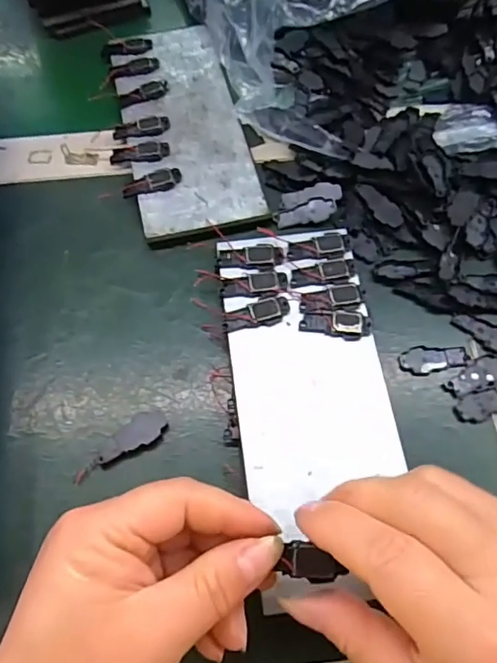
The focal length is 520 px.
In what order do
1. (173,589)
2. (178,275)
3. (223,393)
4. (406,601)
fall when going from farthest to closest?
(178,275), (223,393), (173,589), (406,601)

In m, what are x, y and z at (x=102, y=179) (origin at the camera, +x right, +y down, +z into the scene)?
(-0.098, -0.102, 0.347)

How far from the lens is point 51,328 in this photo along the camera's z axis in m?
0.301

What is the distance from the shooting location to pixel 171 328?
11.90 inches

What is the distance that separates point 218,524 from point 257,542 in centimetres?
1.6

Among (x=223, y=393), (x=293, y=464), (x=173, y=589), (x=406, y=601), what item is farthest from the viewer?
(x=223, y=393)

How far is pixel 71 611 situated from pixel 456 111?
383 millimetres

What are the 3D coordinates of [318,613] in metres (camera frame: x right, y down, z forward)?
(0.025, 0.103, 0.189)

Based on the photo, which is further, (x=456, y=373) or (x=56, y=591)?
(x=456, y=373)

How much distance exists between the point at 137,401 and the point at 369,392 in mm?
126

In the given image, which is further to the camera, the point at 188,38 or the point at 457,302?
the point at 188,38

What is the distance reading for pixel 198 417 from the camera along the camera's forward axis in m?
0.281

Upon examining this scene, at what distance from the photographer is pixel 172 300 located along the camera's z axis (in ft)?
1.011

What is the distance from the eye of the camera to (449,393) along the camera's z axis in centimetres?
28.5

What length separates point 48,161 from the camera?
0.356 metres

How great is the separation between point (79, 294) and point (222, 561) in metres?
0.188

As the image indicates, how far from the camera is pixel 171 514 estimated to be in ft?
0.609

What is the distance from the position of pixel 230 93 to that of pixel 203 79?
1.02 inches

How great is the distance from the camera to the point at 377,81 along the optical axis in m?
0.382

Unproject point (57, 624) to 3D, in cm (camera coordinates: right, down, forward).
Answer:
(-6.1, 9.4, 16.6)

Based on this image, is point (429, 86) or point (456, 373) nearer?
point (456, 373)

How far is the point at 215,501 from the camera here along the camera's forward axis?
7.63 inches

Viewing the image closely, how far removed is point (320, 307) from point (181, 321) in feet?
0.267
